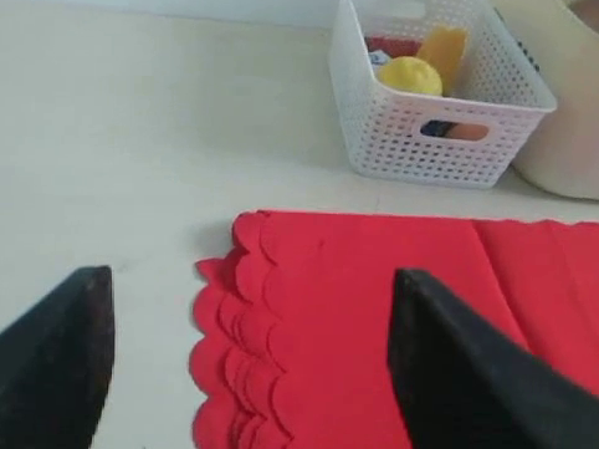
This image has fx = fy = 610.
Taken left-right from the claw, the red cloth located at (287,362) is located 20 mm right.
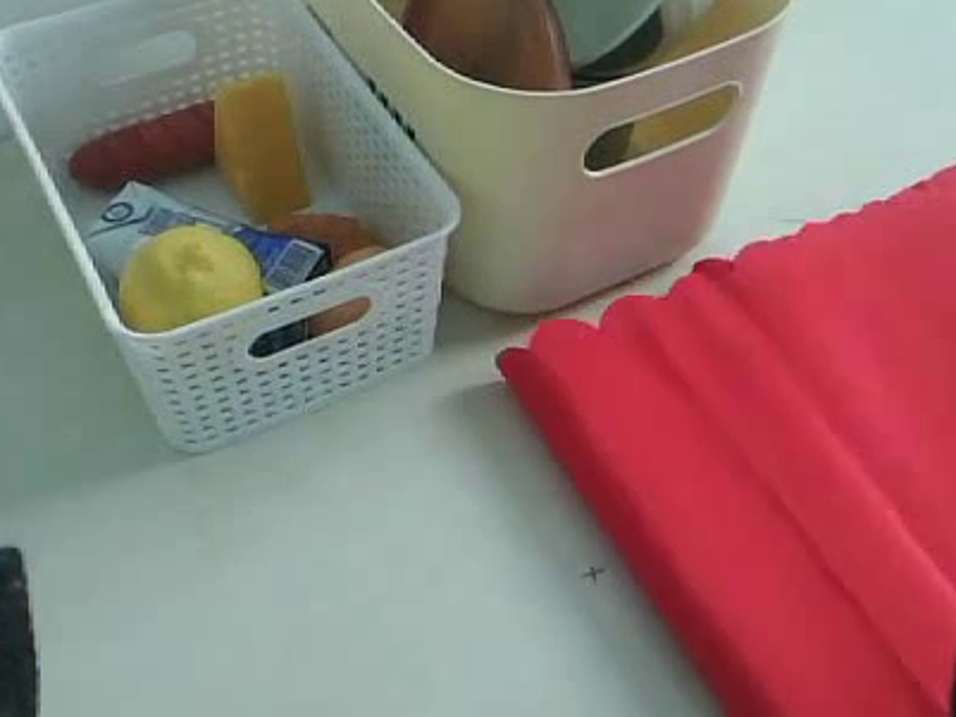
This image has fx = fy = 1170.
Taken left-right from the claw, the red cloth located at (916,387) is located 184 mm right.
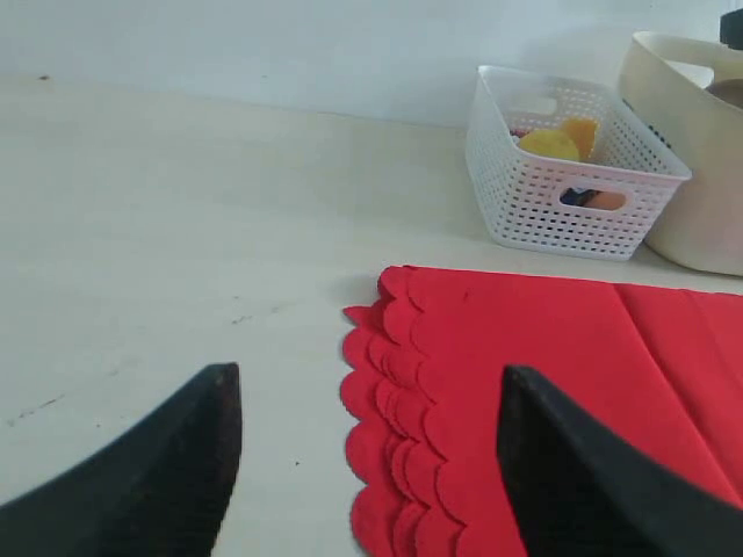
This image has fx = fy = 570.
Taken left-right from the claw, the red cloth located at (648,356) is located 189 mm right.
